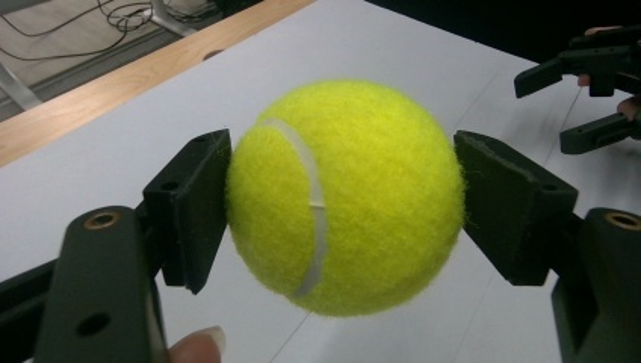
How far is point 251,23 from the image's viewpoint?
0.525 metres

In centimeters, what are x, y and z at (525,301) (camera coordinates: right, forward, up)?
(15.0, 23.9, -8.8)

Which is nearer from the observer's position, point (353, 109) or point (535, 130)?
point (353, 109)

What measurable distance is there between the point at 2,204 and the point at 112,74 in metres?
0.222

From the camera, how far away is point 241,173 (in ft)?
0.305

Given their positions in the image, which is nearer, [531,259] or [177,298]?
[531,259]

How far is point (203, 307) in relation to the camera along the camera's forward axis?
22.4 centimetres

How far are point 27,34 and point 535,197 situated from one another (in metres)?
2.392

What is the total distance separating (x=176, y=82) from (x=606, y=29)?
0.443 m

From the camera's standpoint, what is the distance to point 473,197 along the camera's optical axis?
0.098 meters

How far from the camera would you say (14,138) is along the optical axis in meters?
0.349

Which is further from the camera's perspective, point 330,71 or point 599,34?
point 330,71

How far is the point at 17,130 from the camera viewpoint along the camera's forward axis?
1.166 feet

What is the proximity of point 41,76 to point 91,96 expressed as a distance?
151.6cm

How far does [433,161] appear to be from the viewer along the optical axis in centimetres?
8.7

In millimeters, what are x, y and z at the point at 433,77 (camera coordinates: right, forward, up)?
(142, 414, 131)

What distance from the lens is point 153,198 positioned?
0.243 ft
